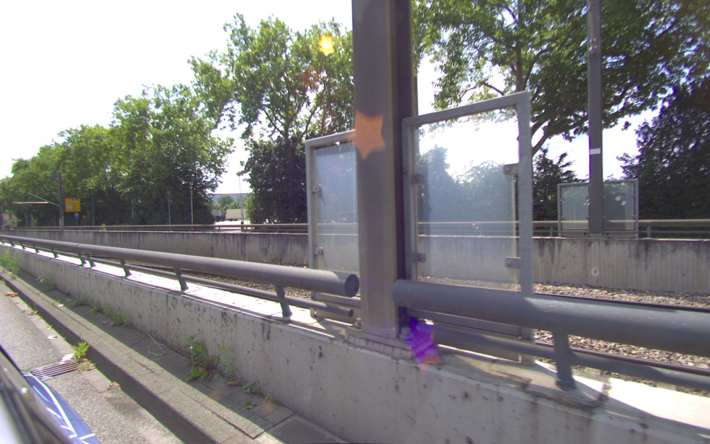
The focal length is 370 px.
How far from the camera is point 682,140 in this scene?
15.3 meters

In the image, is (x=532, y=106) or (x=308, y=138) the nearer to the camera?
(x=532, y=106)

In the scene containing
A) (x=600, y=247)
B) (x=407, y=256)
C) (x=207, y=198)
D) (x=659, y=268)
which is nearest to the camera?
(x=659, y=268)

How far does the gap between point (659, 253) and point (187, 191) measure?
43.2 meters

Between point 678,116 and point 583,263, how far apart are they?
1353cm

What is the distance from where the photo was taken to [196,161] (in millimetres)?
41406

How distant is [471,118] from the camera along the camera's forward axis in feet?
6.39

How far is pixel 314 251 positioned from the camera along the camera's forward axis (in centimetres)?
1427

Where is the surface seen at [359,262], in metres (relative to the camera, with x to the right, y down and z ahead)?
(0.34, 1.43, 12.87)

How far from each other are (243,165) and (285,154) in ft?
17.6

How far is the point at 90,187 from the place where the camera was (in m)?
71.0

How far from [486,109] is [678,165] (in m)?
18.5

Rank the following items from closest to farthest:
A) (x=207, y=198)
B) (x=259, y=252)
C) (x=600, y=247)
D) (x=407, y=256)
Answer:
(x=600, y=247), (x=407, y=256), (x=259, y=252), (x=207, y=198)

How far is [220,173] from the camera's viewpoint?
150 feet

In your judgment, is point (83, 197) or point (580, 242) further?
point (83, 197)

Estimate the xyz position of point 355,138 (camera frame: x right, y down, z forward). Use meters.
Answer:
(0.04, -0.52, 2.39)

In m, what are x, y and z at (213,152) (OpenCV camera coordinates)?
(-17.63, -8.51, 47.79)

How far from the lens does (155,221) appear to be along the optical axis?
161 ft

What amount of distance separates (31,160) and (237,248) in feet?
255

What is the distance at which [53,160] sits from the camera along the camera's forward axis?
2639 inches

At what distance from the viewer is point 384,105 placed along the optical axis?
2.09m

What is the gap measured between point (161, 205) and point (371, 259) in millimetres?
43242

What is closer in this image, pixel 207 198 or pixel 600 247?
pixel 600 247
